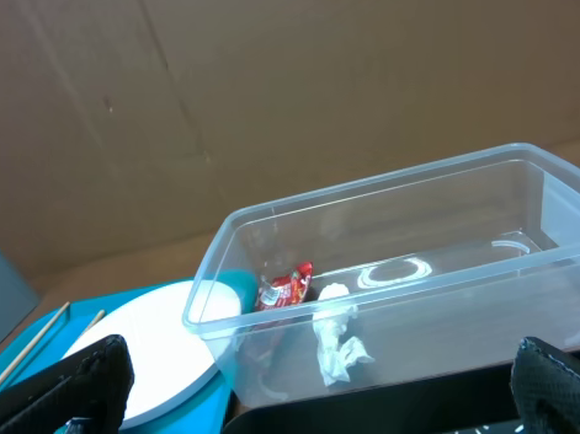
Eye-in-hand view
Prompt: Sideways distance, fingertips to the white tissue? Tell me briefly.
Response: Probably 1.3 cm to the right.

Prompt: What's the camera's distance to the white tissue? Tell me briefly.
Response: I'd say 28.9 cm.

